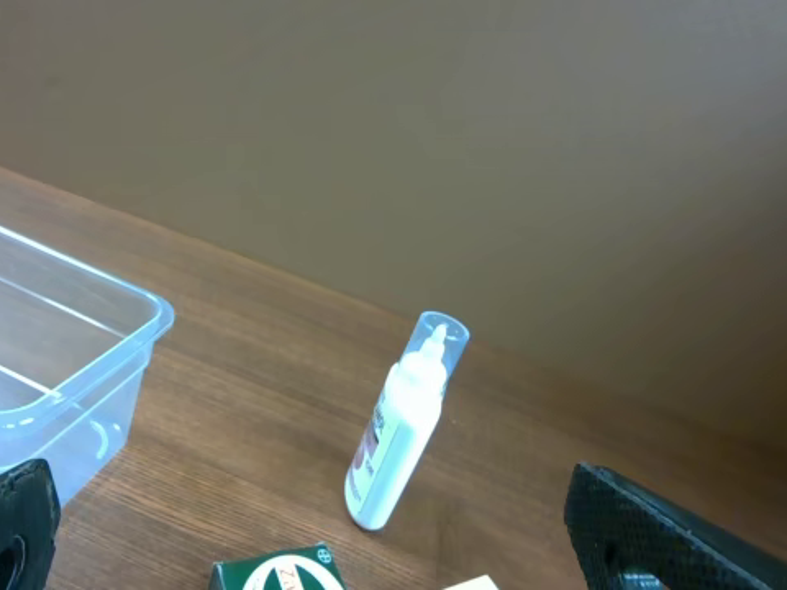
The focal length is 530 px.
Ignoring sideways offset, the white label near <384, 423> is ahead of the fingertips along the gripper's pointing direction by 17.9 cm.
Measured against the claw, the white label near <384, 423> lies right.
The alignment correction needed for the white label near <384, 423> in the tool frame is 3.3 cm right and 12.7 cm down.
